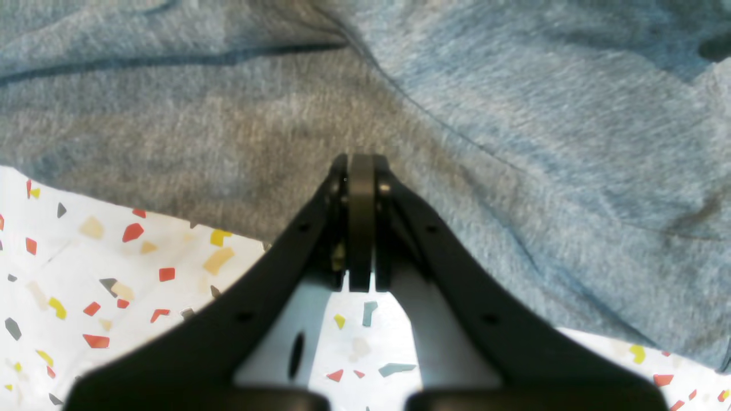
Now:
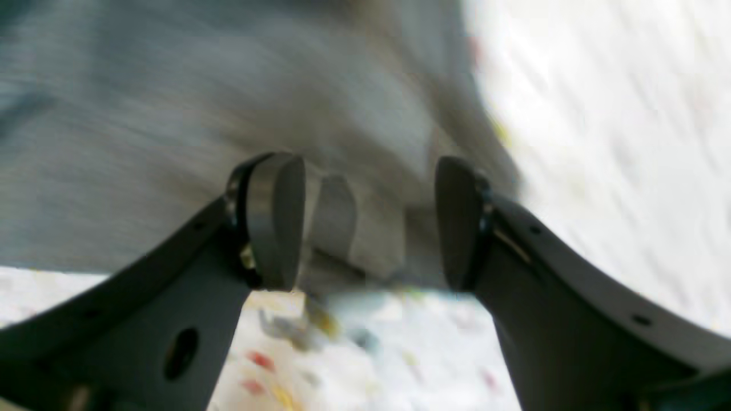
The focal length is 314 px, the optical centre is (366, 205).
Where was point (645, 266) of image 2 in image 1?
out of view
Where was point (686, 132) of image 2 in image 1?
out of view
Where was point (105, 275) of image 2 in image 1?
hidden
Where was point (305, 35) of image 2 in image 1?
[658, 86]
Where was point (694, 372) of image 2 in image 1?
on the gripper
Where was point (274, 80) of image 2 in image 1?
[610, 118]
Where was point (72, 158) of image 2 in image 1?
[345, 126]
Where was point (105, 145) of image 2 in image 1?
[393, 124]
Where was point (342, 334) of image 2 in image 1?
hidden
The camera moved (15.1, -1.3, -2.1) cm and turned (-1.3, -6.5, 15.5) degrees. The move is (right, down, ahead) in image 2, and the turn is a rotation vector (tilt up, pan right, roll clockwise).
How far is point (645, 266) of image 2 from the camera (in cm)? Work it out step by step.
Match in image 1: out of view, so can't triangulate
Depth ≈ 15.7 cm
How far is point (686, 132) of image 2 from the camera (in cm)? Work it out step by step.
Match in image 1: out of view, so can't triangulate
Depth ≈ 14.4 cm
